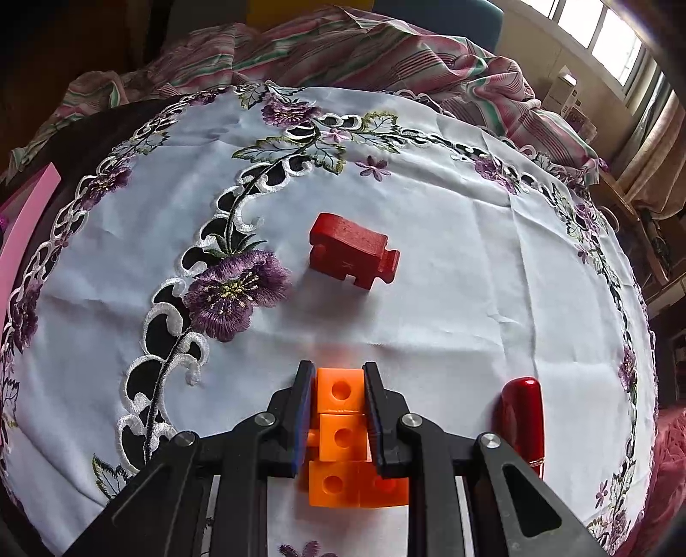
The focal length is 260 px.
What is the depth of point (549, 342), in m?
0.148
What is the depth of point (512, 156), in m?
0.251
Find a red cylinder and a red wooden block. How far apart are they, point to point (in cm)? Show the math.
Red cylinder: at (521, 424), depth ≈ 10.3 cm
Red wooden block: at (352, 253), depth ≈ 12.6 cm
Difference in the image plane ≈ 12.7 cm
Depth difference = 12.6 - 10.3 = 2.3 cm
Distance = √(difference in the image plane² + depth difference²) = √(12.7² + 2.3²) = 12.9 cm
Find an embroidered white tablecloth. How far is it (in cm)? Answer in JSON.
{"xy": [472, 279], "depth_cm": 16.2}
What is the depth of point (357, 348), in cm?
13.1
